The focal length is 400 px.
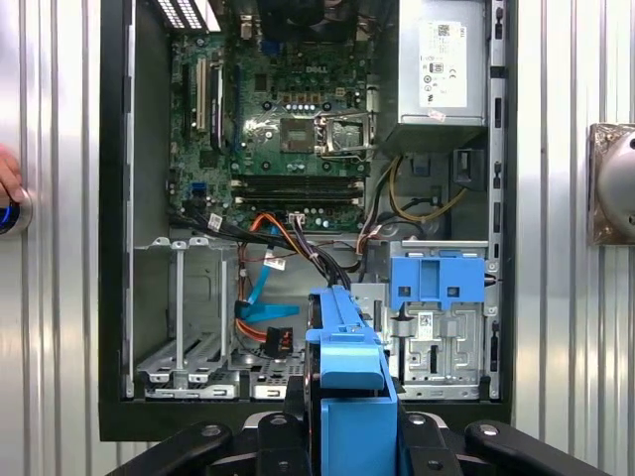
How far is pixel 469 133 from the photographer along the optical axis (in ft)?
1.230

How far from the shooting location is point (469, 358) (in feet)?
1.152

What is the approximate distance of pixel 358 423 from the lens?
4.42 inches

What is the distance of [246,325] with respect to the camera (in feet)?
1.344

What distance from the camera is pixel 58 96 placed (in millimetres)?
504

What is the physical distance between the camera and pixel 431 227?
1.593 ft

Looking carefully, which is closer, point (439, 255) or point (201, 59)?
point (439, 255)

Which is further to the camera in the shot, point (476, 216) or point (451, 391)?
point (476, 216)

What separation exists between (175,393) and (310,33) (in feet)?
1.286

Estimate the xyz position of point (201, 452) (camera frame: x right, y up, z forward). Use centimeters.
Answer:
(-2.9, -5.4, 9.9)

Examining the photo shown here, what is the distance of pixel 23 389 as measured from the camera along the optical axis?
507 mm

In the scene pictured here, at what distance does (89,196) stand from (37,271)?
4.67 inches

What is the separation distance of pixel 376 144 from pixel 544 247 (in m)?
0.269

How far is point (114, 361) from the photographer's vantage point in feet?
1.094

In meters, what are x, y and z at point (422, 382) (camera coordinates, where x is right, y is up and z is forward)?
(0.095, -0.125, 0.349)

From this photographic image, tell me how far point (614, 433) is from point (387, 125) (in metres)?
0.513

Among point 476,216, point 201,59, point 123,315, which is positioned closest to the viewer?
point 123,315

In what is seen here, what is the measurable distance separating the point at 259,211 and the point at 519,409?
0.430 m

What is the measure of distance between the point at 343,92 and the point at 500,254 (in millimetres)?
267

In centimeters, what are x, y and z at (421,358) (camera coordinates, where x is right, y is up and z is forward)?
(9.5, -10.3, 35.0)

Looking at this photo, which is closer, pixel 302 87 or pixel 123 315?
pixel 123 315

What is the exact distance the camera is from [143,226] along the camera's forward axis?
0.383 meters

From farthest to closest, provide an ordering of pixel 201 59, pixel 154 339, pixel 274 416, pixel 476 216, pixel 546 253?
pixel 546 253
pixel 201 59
pixel 154 339
pixel 476 216
pixel 274 416
